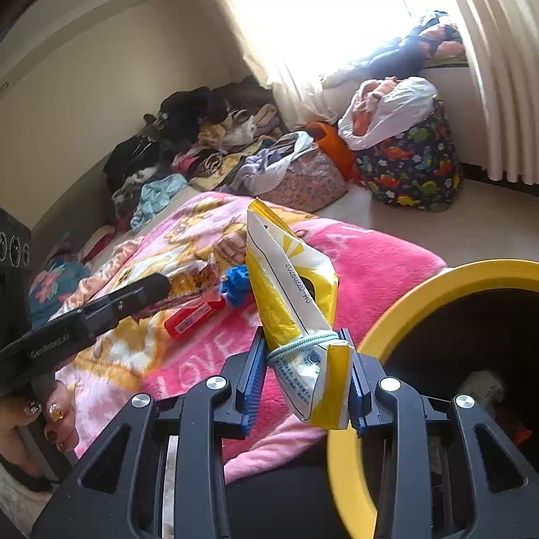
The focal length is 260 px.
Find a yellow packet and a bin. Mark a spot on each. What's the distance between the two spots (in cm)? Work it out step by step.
Yellow packet: at (294, 279), depth ≈ 11.9 cm
Bin: at (467, 317), depth ≈ 20.5 cm
Difference in the image plane ≈ 16.6 cm
Depth difference = 20.5 - 11.9 = 8.6 cm
Total distance = √(difference in the image plane² + depth difference²) = √(16.6² + 8.6²) = 18.7 cm
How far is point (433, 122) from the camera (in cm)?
81.6
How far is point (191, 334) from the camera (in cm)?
32.0
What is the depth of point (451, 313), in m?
0.204
